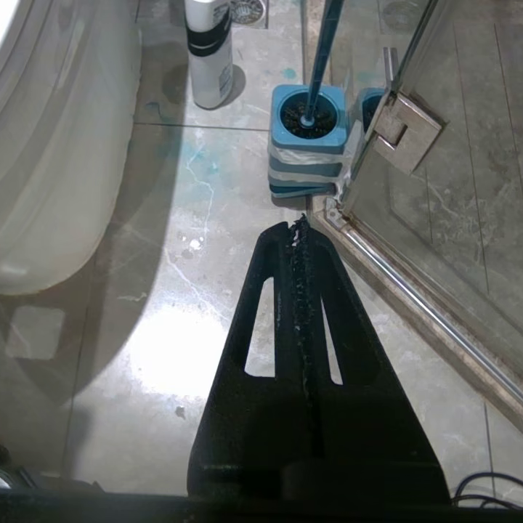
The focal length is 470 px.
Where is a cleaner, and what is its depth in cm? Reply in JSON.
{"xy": [204, 37], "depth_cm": 69.5}
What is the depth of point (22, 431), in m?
0.658
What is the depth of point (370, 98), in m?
0.526
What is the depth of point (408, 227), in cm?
59.7
